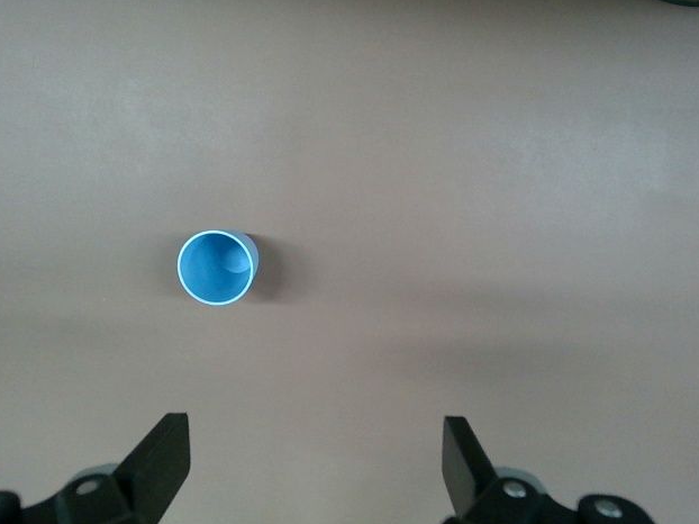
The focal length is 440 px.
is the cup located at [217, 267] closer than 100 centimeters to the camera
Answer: Yes.
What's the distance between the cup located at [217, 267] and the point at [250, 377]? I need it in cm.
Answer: 15.7 centimeters.
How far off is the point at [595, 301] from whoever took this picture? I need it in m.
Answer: 0.585 meters.
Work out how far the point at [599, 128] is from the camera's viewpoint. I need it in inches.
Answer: 21.6 inches.
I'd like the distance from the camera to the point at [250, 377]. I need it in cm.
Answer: 58.3 centimeters.
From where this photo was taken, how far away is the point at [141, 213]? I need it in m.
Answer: 0.542 meters.
